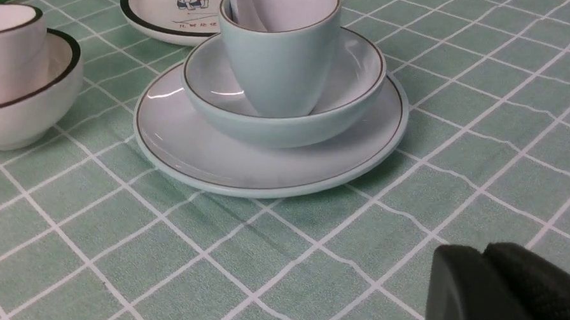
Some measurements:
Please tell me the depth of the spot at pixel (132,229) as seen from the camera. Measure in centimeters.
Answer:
around 32.2 centimeters
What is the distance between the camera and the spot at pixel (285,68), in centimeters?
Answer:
around 33.3 centimeters
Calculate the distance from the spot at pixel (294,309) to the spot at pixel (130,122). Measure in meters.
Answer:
around 0.196 meters
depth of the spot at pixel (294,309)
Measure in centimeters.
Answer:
around 27.8 centimeters
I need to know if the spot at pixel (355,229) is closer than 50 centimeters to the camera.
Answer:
yes
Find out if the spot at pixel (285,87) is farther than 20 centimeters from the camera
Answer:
yes
